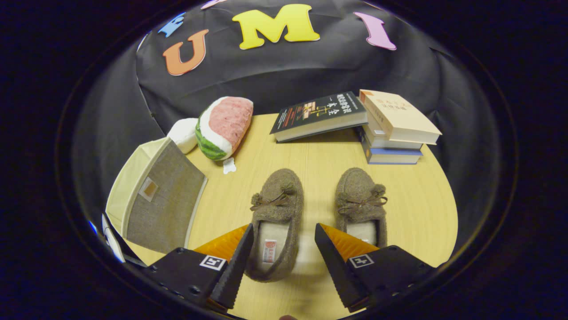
The spot at pixel (300, 256) lies at roughly 18.0 cm from the camera.
The estimated distance from the spot at pixel (210, 173) to the spot at pixel (269, 64) is 54.5 cm.
Depth-wise, of the spot at pixel (184, 235) and the spot at pixel (210, 173), the nearer is the spot at pixel (184, 235).
The distance from the camera to the spot at pixel (179, 112) is 62.2 cm.
The spot at pixel (300, 256) and the spot at pixel (198, 121) are 43.1 cm apart.
The range from the camera to the spot at pixel (212, 135) is 31.2 cm.
When the spot at pixel (198, 121) and the spot at pixel (269, 64) are compared by camera distance, the farther is the spot at pixel (269, 64).
